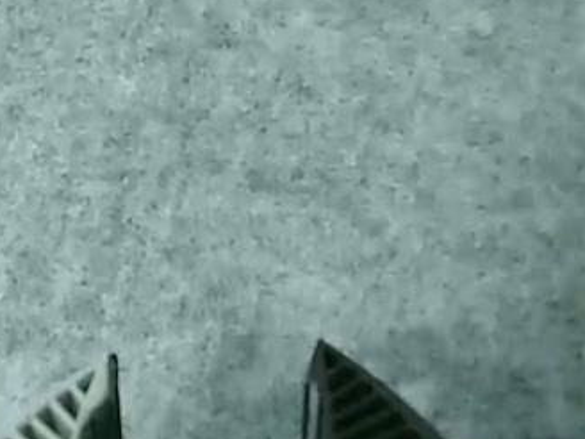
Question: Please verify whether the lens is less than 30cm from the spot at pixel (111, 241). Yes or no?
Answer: yes

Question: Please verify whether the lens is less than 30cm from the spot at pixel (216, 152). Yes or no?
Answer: yes

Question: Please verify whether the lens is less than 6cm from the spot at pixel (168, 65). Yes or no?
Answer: no

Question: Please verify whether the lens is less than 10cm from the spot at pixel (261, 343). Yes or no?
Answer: no

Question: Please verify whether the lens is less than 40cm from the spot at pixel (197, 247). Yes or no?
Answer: yes

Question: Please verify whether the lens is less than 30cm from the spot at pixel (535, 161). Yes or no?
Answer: yes

